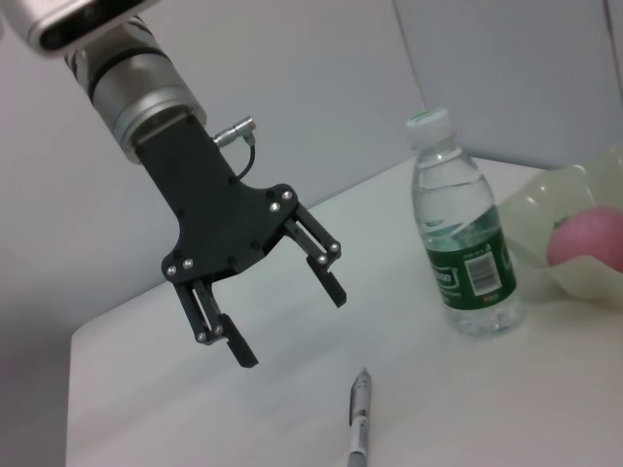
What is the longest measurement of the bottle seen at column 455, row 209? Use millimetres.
178 millimetres.

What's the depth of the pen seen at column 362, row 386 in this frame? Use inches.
17.8 inches.

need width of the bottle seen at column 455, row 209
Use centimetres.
5.6 centimetres.

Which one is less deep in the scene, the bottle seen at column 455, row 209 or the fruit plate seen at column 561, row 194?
The bottle.

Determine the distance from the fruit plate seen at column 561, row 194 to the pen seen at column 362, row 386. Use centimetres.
26.5 centimetres.

